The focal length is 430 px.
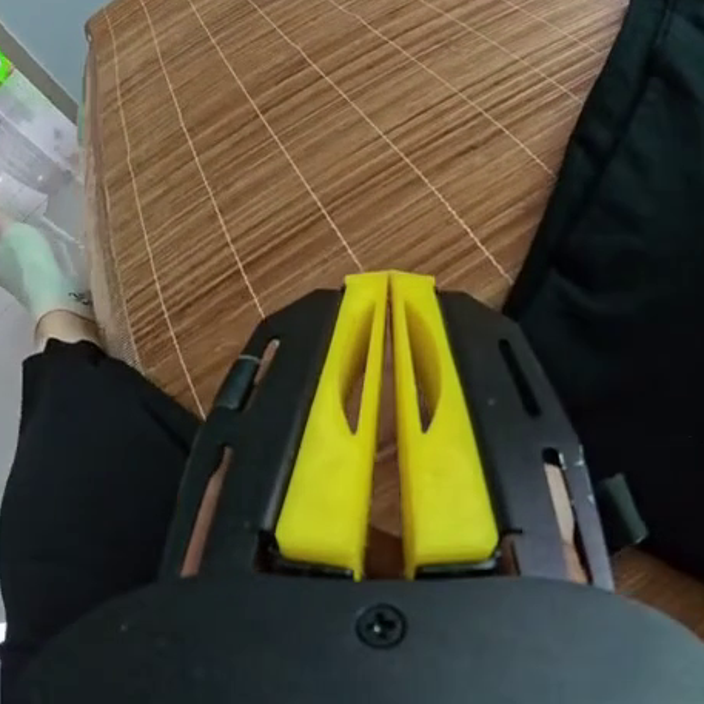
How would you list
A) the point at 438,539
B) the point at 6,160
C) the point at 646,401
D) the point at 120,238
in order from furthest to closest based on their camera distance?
the point at 6,160, the point at 120,238, the point at 646,401, the point at 438,539

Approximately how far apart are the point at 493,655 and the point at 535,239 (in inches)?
10.23

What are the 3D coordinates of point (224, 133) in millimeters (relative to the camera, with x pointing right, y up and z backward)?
(-136, 221, -403)

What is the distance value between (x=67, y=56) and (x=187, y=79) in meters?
1.351

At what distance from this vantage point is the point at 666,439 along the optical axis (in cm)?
19.2

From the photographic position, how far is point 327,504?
0.072m

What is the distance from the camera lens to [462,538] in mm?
66

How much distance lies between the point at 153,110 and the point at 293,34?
0.201 metres

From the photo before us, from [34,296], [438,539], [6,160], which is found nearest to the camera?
[438,539]

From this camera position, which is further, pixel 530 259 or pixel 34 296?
pixel 34 296

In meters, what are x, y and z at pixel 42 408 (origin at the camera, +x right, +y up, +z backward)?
(-0.265, -0.057, -0.323)

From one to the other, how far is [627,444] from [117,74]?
772mm

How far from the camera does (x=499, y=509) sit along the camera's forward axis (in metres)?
0.069

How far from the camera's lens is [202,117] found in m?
0.424

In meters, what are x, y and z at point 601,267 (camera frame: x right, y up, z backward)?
(0.149, 0.047, -0.231)

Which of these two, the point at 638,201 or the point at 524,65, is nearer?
the point at 638,201

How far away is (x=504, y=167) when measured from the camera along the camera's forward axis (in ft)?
0.968

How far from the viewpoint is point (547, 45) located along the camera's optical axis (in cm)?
31.5

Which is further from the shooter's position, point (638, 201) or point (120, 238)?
point (120, 238)

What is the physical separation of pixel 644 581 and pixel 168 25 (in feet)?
2.880

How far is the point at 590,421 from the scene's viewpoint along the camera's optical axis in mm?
210

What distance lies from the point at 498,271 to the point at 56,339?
444 millimetres

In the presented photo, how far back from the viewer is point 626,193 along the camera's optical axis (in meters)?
0.236
